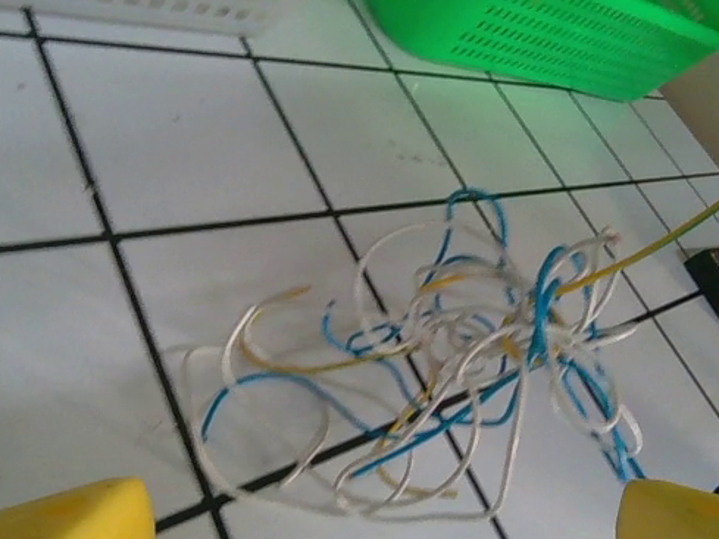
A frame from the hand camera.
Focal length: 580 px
Query: If you stretched a string from the surface at 180,369 straight to the surface at 524,503, how long would it be? Answer in a sentence.
Result: My estimate is 14.7 centimetres.
Query: If you stretched a string from the surface at 290,149 straight to the surface at 585,232, how long would it be? Answer in a sentence.
Result: My estimate is 20.7 centimetres.
Query: If you stretched a string from the surface at 84,47 straight to the surface at 146,157, how long would it be? Answer in a sentence.
Result: My estimate is 6.1 centimetres.
Query: Which one's further back, the surface at 146,157 or the surface at 180,369? Answer in a sentence.
Result: I think the surface at 146,157.
Query: I'm trying to tell which is farther from the camera, the surface at 585,232 or the surface at 84,47. Tell me briefly.
Result: Probably the surface at 585,232.
Query: depth from camera for the surface at 290,149
Answer in a sentence.
Result: That's 28.2 centimetres.
